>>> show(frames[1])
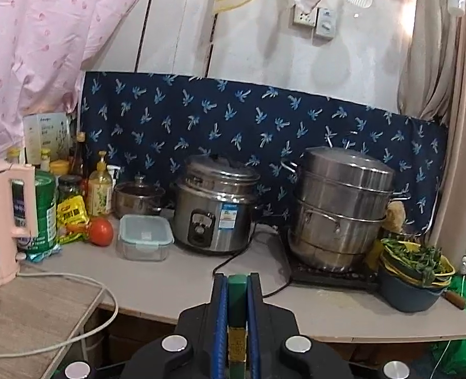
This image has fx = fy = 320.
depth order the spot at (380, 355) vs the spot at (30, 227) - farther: spot at (380, 355)
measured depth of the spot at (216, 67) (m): 1.17
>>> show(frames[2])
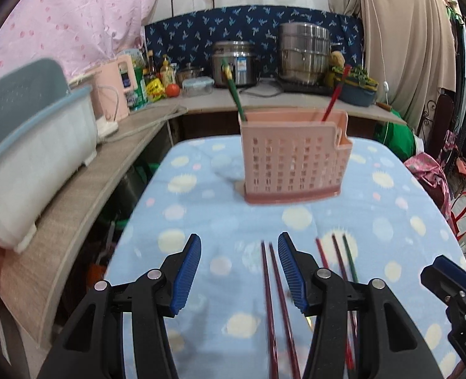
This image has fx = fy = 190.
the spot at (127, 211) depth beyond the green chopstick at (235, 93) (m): 0.30
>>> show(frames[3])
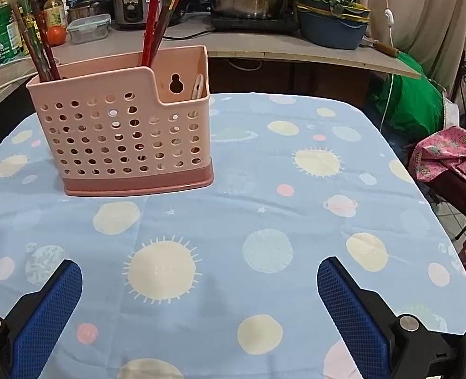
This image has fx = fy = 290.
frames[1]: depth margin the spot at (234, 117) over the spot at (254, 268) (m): 0.20
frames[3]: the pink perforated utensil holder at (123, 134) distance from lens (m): 0.27
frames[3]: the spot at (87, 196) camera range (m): 0.31
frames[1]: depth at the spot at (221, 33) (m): 1.14
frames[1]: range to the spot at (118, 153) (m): 1.18
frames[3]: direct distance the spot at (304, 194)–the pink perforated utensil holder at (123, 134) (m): 0.21
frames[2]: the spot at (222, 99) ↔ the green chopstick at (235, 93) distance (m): 0.54
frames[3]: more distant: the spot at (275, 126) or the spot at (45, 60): spot at (275, 126)
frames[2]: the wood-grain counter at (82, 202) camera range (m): 0.27
